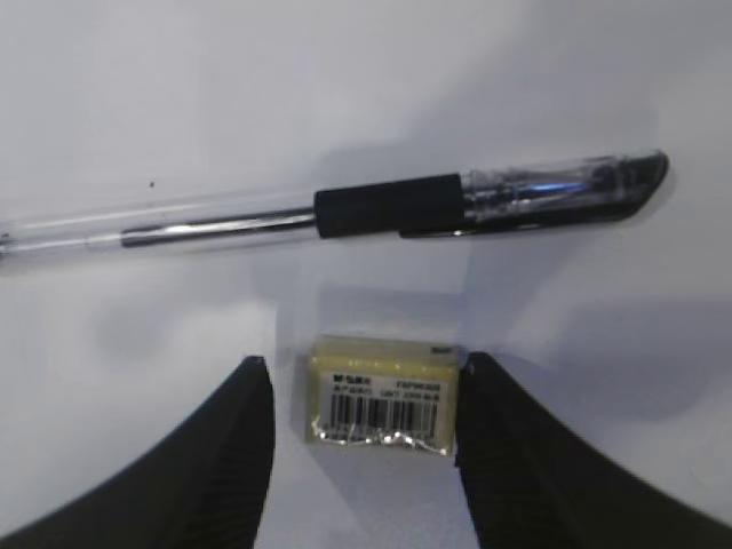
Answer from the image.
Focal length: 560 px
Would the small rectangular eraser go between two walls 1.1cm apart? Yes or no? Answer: No.
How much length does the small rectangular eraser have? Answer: About 3.1cm.
